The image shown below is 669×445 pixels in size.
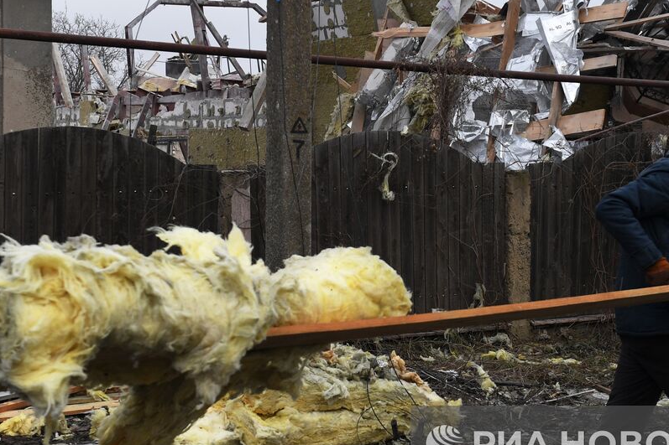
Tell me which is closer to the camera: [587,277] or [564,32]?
[587,277]

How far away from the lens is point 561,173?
9292 millimetres

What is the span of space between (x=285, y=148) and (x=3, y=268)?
3.12m

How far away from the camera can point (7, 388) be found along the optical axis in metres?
2.83

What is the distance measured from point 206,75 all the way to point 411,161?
18647mm

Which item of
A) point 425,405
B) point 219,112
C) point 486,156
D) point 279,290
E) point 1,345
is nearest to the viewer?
point 1,345

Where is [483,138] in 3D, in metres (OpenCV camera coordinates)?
(1.83, -1.03, 12.10)

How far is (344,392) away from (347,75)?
10536 mm

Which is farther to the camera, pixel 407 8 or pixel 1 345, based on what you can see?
pixel 407 8

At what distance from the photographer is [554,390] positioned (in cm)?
725

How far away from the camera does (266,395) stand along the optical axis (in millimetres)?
5792

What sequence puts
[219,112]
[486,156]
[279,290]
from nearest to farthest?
[279,290], [486,156], [219,112]

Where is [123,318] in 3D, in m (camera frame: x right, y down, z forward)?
(-0.61, 0.28, 2.95)

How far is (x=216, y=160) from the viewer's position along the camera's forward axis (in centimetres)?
1549

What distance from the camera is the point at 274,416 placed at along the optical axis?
577 cm

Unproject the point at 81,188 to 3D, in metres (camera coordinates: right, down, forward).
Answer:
(-1.85, -0.26, 7.47)

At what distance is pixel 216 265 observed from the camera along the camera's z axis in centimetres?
326

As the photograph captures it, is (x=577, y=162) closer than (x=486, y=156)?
Yes

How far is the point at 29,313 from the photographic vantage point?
9.19ft

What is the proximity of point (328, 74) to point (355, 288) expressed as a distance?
12121 mm

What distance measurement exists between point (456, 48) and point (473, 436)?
703cm

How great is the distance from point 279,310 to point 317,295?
184 mm

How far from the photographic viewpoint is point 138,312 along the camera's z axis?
2985 millimetres
